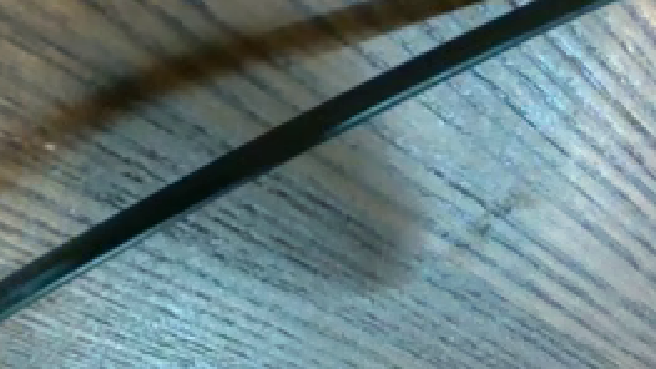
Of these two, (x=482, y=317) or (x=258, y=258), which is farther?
(x=482, y=317)

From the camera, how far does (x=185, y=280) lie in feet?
0.31

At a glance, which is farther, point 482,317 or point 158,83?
point 482,317

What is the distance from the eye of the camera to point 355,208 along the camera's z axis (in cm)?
9.7

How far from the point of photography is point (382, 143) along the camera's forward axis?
9.3 cm

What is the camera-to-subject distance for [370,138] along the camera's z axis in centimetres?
9.2

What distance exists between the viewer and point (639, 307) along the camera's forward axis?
13.0cm

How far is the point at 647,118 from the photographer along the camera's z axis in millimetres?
105

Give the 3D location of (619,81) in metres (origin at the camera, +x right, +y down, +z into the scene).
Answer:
(0.035, -0.013, 0.100)

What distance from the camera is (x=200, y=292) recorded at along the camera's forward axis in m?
0.10

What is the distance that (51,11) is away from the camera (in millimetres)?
71

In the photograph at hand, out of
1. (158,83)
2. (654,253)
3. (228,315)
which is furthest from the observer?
(654,253)

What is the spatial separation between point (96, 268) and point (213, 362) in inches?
0.93

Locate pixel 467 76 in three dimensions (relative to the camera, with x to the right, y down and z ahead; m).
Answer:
(0.015, -0.012, 0.092)

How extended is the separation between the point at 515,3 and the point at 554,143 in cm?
2.2

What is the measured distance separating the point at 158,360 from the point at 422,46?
51 millimetres

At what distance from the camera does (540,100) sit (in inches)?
3.83

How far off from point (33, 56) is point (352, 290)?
0.170 ft

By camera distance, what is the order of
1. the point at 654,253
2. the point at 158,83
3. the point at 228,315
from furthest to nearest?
the point at 654,253
the point at 228,315
the point at 158,83

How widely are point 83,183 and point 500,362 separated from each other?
0.07 meters

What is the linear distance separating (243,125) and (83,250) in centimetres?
2.2

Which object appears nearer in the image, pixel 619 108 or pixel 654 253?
pixel 619 108

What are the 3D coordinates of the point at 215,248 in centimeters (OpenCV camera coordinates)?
(-1.3, 0.7, 9.4)
